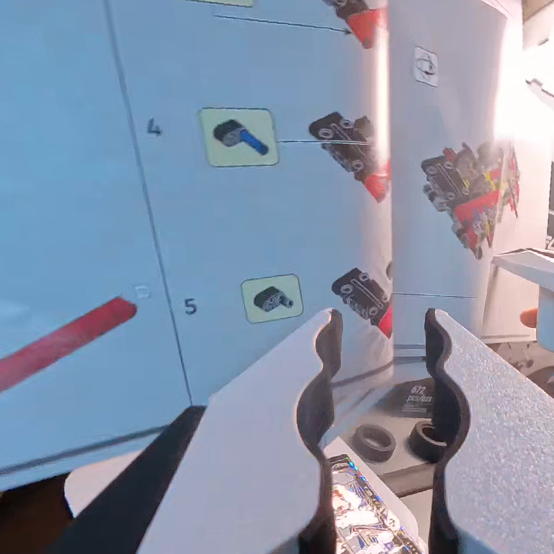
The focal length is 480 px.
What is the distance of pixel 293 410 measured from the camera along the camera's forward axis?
0.302 feet

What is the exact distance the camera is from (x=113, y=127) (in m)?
0.171

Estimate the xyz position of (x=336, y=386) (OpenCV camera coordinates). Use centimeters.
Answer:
(2.7, 5.0, 20.7)

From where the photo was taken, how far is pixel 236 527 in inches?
2.71

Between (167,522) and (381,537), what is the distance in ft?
1.059

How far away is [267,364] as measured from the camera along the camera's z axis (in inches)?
4.27

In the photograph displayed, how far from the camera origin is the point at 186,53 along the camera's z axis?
0.590 feet

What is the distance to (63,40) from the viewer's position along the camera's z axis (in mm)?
165

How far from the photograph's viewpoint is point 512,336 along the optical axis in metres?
0.340

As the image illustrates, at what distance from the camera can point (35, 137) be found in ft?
0.532

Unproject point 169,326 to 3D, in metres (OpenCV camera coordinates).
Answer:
(-0.035, 0.019, 0.178)

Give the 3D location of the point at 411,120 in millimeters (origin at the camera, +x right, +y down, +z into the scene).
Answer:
(73, -80, 260)

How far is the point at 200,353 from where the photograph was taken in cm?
18.3
